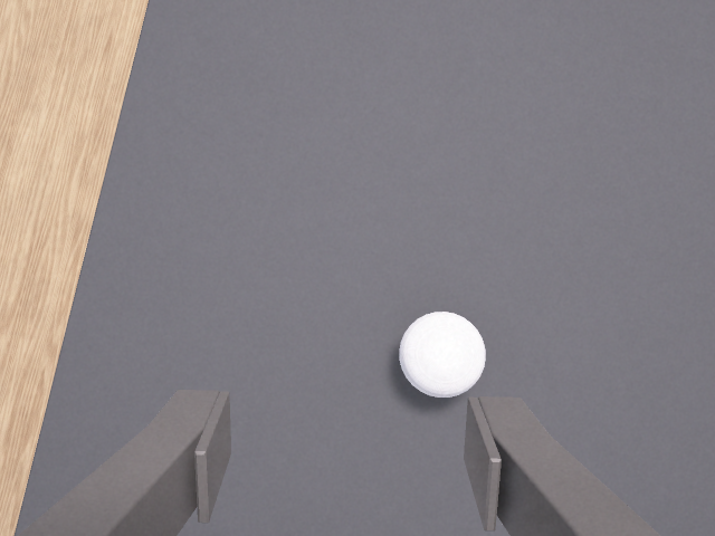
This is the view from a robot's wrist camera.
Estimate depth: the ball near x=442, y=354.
Around 0.433 meters
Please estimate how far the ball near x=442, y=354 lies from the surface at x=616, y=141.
Around 0.210 meters
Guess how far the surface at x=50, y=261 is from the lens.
Around 1.357 meters
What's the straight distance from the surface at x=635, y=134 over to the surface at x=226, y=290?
Around 0.317 meters
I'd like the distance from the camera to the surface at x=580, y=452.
Around 0.477 meters
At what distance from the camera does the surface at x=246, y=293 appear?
Around 0.499 meters
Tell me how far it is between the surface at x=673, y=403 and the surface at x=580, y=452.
Around 0.072 meters
